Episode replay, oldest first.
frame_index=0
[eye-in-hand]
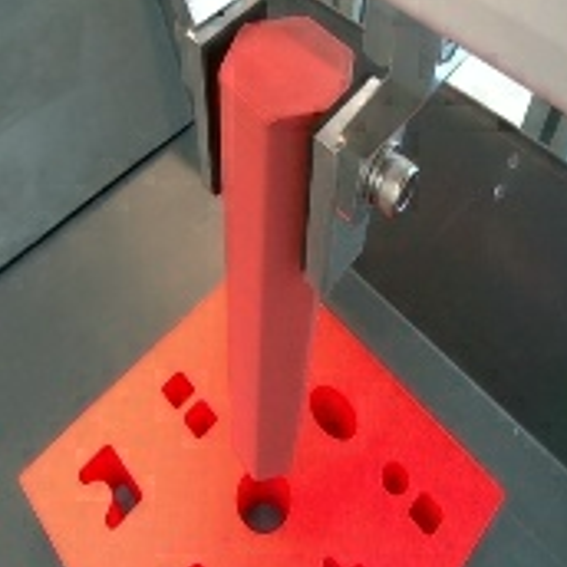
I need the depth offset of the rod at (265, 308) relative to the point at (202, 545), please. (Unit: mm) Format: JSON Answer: {"result_mm": -164}
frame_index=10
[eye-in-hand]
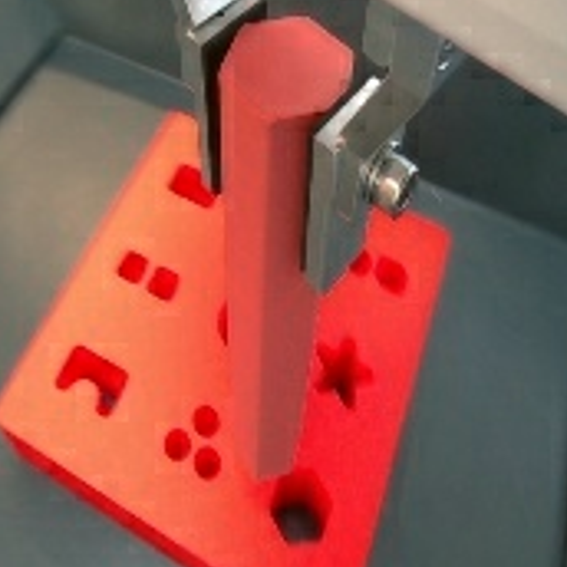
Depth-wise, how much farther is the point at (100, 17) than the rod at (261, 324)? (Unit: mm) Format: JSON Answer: {"result_mm": 356}
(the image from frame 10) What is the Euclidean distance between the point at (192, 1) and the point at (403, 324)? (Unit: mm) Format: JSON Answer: {"result_mm": 254}
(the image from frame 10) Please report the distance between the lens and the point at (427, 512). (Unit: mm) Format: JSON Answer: {"result_mm": 341}
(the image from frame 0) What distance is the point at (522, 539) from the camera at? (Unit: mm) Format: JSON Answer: {"result_mm": 377}
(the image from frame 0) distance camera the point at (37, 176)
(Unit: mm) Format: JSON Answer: {"result_mm": 492}
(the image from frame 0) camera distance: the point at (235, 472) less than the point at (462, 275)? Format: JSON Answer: {"result": true}
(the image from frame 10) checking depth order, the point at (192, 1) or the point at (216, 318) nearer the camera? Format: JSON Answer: {"result": "point at (192, 1)"}
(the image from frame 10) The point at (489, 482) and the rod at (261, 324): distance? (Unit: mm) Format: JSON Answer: {"result_mm": 262}
